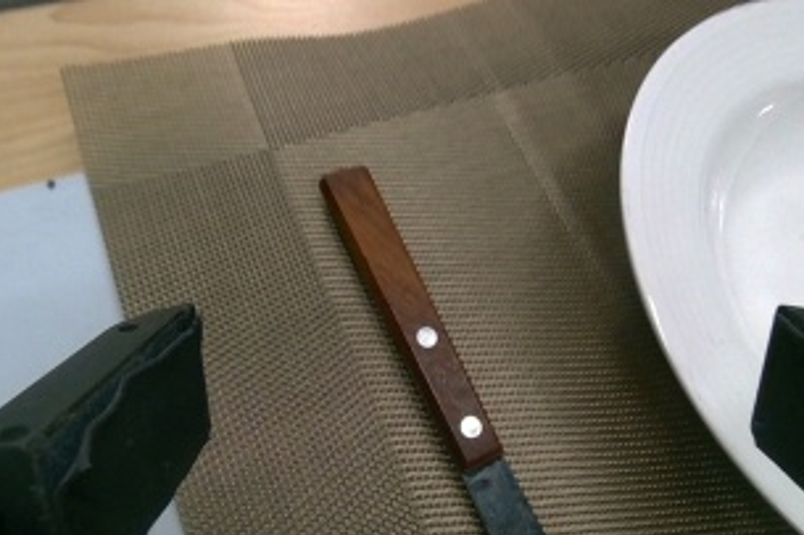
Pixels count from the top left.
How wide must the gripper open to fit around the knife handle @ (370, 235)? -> About 1.4 centimetres, judging by the image.
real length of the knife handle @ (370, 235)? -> I make the knife handle @ (370, 235) about 9.9 centimetres.
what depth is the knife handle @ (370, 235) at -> Around 17.3 centimetres.
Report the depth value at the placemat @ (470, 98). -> Looks like 21.3 centimetres.
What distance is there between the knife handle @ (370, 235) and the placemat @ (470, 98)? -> About 7.8 centimetres.
